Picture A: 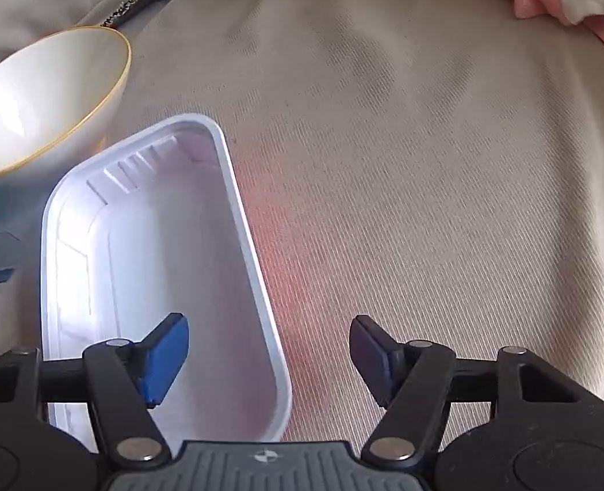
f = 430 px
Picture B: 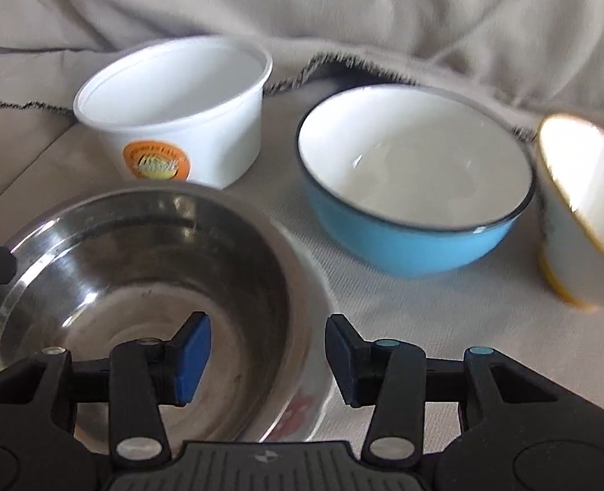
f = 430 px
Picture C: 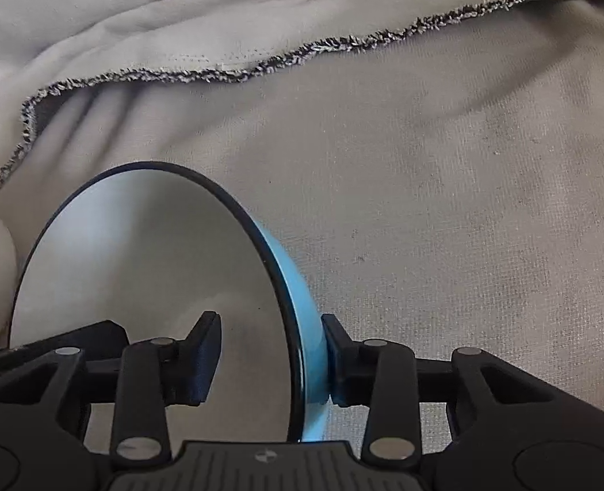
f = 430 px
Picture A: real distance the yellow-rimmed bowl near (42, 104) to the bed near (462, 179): 0.30 m
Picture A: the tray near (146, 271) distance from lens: 0.22 m
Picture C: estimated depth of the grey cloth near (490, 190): 0.18 m
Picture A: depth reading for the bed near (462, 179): 0.19 m
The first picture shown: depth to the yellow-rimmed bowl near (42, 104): 0.28 m
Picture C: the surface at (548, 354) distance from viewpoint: 0.15 m
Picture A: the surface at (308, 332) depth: 0.18 m
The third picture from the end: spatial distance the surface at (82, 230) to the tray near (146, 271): 0.05 m
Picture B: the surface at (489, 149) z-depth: 0.24 m
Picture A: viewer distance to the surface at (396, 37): 0.24 m
